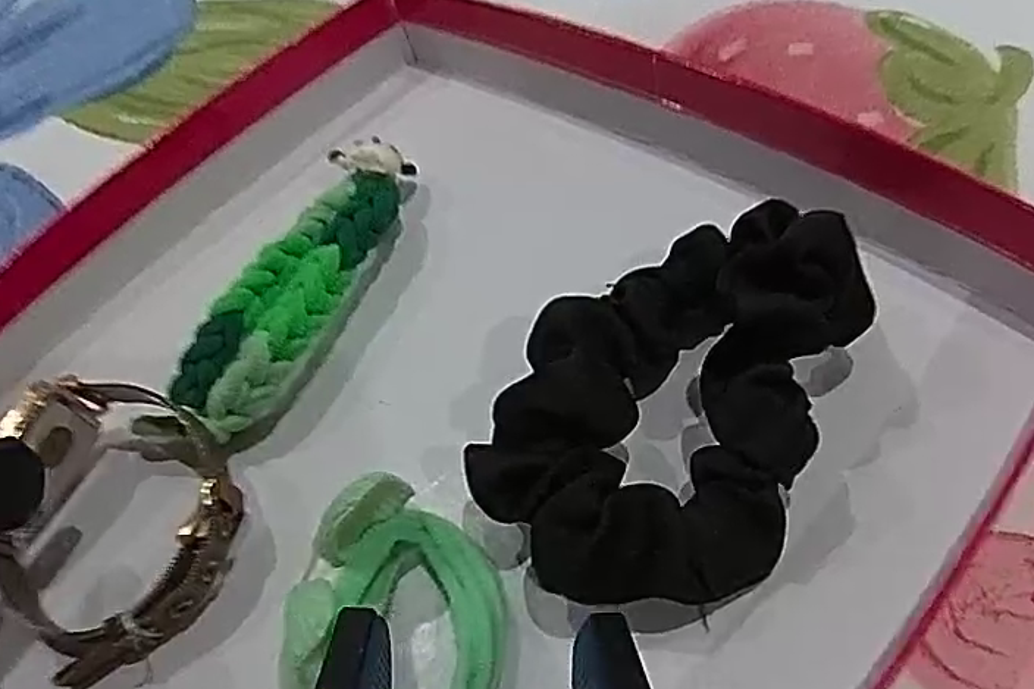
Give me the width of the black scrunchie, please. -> Approximately 5.5 centimetres.
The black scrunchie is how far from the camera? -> The camera is 14.9 centimetres from the black scrunchie.
